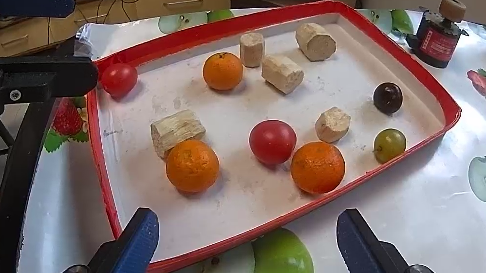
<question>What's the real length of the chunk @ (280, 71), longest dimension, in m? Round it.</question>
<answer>0.04 m.</answer>
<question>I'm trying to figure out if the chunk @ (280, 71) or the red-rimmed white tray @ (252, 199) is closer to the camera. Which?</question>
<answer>The red-rimmed white tray.</answer>
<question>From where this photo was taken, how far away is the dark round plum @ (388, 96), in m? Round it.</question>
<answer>0.25 m.</answer>
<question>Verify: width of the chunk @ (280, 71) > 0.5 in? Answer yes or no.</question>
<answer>Yes.</answer>
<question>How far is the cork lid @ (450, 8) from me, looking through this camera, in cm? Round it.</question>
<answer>28 cm.</answer>
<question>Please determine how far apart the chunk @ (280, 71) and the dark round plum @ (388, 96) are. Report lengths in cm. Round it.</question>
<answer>10 cm.</answer>
